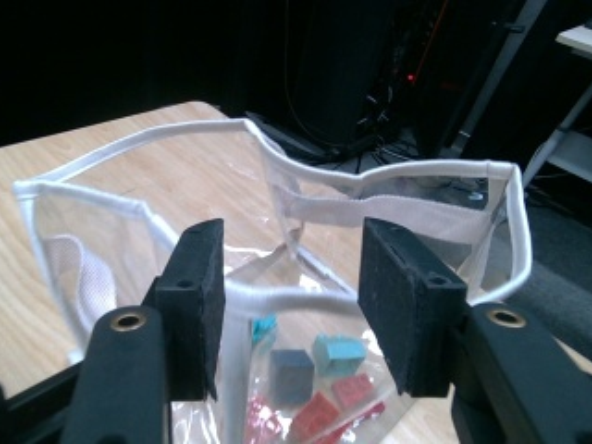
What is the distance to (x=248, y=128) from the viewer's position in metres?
0.269

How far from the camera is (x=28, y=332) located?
0.306m

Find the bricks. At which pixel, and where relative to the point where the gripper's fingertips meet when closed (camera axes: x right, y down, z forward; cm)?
(332, 365), offset (3.0, 10.6, 21.2)

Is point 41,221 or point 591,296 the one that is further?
point 591,296

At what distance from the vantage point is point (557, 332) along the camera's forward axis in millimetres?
1399

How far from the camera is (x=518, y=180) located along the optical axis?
238 millimetres

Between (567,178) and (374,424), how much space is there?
204.4 cm

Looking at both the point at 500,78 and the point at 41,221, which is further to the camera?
the point at 500,78

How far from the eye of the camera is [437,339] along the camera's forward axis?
0.077 meters

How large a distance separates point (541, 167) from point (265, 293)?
6.529 ft

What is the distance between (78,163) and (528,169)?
193.8cm

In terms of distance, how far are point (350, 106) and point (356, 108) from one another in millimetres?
24

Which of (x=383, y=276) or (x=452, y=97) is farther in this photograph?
(x=452, y=97)

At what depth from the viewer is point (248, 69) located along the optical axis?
5.206 ft

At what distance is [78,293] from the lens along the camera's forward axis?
21.8 centimetres

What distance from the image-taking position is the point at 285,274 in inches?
16.30

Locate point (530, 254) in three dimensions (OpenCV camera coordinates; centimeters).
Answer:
(10.4, 1.4, 18.8)

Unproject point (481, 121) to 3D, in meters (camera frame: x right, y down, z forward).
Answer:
(0.891, -0.487, 2.021)
